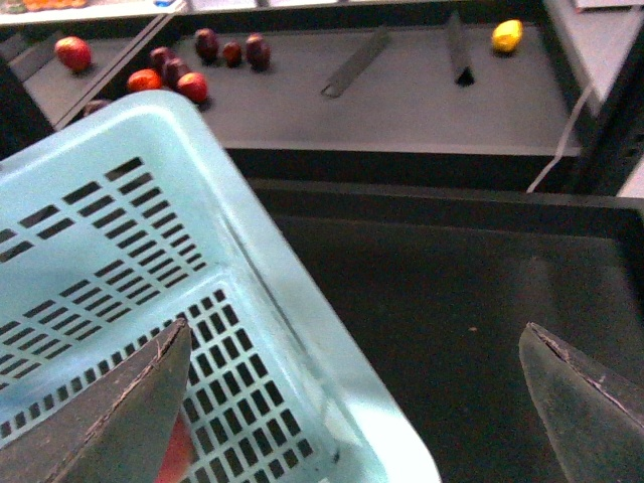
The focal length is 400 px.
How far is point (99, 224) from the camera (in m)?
0.287
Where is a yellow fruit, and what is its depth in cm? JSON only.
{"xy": [508, 34], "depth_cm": 102.2}
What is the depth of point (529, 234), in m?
0.677
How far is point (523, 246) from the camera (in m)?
0.665
